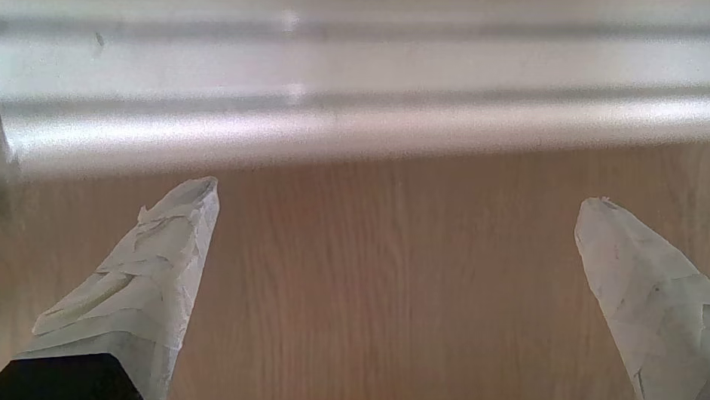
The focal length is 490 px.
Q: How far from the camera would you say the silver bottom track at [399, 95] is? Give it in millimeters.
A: Looks like 323 millimeters.
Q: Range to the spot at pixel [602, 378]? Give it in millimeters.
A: About 470 millimeters.
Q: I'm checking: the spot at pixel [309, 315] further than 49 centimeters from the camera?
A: no
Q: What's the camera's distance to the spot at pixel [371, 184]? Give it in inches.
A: I'd estimate 15.4 inches.
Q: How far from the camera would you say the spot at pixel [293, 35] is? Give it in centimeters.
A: Approximately 30.0 centimeters.
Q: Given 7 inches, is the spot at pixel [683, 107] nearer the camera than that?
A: no
